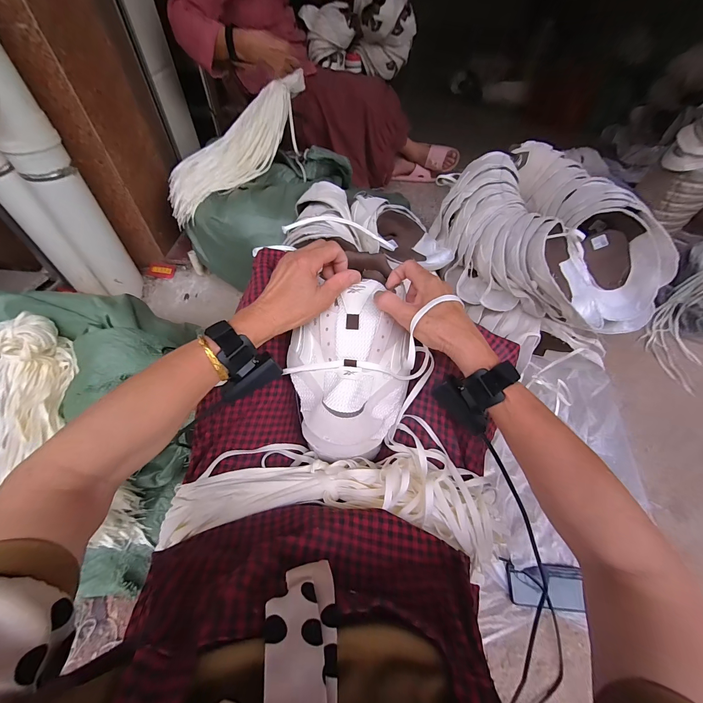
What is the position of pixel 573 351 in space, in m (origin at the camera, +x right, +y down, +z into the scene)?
(0.539, -0.001, 0.735)

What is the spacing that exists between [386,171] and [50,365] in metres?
1.212

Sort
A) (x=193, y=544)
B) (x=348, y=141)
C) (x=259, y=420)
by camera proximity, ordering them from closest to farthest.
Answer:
(x=193, y=544)
(x=259, y=420)
(x=348, y=141)

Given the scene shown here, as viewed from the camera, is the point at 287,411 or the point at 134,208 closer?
the point at 287,411

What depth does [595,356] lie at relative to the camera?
2.377ft

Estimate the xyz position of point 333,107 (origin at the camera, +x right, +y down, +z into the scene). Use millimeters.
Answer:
(-64, -861, 1071)

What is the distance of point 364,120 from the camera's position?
1091 mm

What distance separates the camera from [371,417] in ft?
1.234

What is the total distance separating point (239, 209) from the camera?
725 mm

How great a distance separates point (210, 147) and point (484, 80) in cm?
216.1

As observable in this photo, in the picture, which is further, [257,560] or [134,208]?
[134,208]

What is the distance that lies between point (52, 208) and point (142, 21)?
630 millimetres

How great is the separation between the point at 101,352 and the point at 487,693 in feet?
2.283

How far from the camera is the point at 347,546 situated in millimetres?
280

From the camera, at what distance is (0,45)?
22.93 inches

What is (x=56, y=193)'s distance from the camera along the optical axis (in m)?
0.739

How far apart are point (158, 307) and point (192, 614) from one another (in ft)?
3.221

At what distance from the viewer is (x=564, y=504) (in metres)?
0.249

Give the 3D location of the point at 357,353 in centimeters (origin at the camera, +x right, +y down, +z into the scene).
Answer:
(0.7, 0.2, 36.2)

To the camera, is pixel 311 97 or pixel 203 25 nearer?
pixel 203 25

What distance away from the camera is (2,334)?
0.566 metres

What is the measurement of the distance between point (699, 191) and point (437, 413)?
1244mm

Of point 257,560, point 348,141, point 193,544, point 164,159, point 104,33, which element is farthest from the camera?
point 348,141
